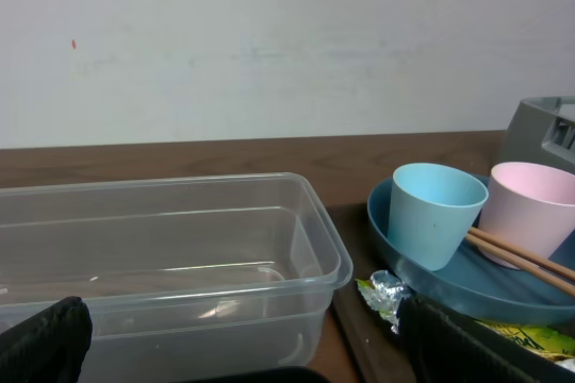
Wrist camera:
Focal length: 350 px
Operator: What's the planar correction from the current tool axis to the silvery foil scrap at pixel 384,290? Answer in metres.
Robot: Shift 0.120m right and 0.130m down.
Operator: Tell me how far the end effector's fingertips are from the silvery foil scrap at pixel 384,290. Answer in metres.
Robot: 0.235m from the fingertips.
